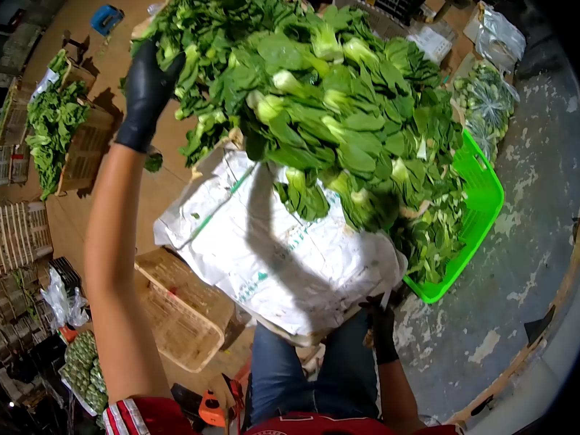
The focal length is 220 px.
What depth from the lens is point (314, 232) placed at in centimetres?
67.5

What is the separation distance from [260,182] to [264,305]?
0.405 metres

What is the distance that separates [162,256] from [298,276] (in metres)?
0.926

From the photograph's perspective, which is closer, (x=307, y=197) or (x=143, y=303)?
(x=307, y=197)

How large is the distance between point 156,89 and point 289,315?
0.717 m

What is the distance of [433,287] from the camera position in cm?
81.5

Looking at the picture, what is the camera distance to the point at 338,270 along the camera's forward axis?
0.671 meters

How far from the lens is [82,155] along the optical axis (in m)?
0.974

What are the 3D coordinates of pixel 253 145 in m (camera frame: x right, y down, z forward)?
(-0.086, -0.174, 0.515)

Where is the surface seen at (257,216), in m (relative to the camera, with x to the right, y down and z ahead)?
(-0.097, -0.004, 0.662)

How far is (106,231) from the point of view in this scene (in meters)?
0.181

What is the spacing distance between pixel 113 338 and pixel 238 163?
574 millimetres

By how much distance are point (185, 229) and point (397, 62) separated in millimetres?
852

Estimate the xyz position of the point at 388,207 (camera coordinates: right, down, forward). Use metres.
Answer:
(0.292, -0.030, 0.615)

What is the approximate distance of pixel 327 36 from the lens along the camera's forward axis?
1.226 ft

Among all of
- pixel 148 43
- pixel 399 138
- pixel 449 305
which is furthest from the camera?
pixel 449 305

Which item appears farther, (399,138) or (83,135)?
(83,135)

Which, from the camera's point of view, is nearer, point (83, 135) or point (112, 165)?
point (112, 165)

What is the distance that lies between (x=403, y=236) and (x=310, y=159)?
1.978 feet

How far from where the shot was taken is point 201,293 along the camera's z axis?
116.7cm

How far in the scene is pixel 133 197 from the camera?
22.2 cm

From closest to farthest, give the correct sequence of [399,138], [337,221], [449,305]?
[399,138], [337,221], [449,305]

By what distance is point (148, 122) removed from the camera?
8.29 inches
